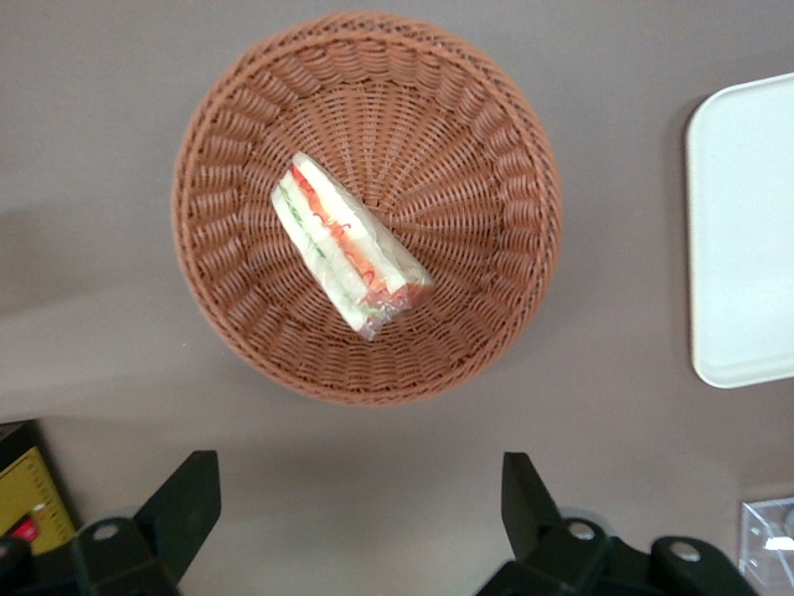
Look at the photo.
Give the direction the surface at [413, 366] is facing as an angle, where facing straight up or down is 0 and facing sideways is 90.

roughly 59 degrees

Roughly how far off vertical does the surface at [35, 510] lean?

roughly 2 degrees

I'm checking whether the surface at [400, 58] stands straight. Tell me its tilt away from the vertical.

roughly 23 degrees

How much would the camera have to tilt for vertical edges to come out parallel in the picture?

roughly 73 degrees

